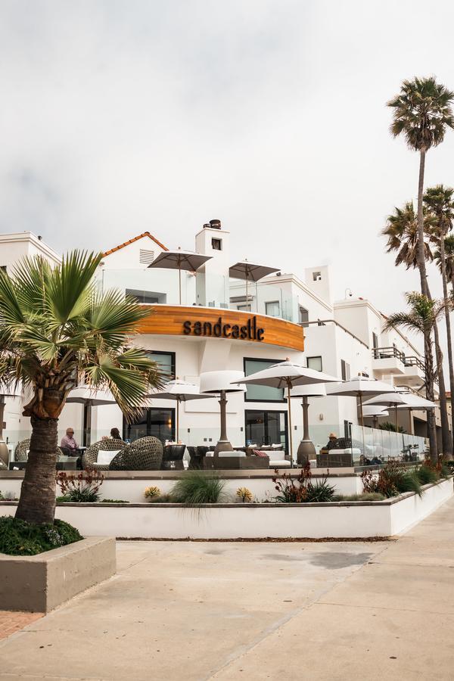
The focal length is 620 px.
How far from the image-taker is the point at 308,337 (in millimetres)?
29469

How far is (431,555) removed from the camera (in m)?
9.03

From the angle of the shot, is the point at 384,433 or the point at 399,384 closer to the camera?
the point at 384,433

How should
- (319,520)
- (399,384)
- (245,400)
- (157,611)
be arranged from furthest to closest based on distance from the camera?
(399,384), (245,400), (319,520), (157,611)

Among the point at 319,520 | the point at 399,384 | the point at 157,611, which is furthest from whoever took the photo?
the point at 399,384

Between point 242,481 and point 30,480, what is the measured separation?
522cm

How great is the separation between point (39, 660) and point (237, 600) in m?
2.35

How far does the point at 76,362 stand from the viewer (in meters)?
7.64

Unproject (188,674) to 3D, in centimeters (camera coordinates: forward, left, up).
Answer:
(443, 27, -239)

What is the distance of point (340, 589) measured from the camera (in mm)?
6879

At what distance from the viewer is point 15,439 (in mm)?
15359

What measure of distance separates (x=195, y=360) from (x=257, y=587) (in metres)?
18.1

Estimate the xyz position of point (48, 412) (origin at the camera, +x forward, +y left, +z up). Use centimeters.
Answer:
(748, 217, -87)

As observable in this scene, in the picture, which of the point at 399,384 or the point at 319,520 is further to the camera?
the point at 399,384

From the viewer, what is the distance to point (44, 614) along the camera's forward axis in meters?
6.10

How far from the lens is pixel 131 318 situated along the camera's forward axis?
26.6ft

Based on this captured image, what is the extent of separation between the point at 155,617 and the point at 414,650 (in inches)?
96.0

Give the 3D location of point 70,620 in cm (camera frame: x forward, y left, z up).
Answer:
(588, 148, -266)

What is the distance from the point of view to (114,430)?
54.1ft

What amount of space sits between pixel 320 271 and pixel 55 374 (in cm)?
3268

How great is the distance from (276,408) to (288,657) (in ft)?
70.5

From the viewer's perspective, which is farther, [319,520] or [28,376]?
[319,520]

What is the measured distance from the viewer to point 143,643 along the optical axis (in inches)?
202
